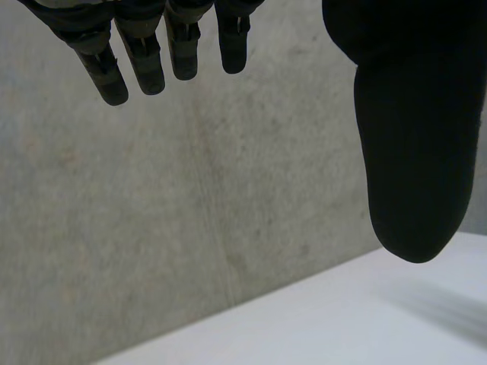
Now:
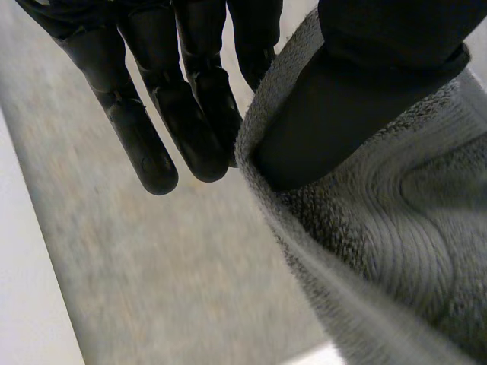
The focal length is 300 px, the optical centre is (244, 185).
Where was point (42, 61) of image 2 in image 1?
out of view
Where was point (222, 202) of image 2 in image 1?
[96, 182]
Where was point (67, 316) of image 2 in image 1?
out of view
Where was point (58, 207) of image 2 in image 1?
out of view
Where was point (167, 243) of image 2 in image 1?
[23, 218]
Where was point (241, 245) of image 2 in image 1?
[110, 228]
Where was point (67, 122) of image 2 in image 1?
out of view
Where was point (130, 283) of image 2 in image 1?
out of view
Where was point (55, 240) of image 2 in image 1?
out of view
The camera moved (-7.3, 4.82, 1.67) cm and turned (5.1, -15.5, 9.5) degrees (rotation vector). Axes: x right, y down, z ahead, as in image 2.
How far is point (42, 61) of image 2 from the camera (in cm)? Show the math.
In image 1: out of view, so can't triangulate
Depth ≈ 61.9 cm
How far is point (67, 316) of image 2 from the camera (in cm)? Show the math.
In image 1: out of view, so can't triangulate
Depth ≈ 57.2 cm
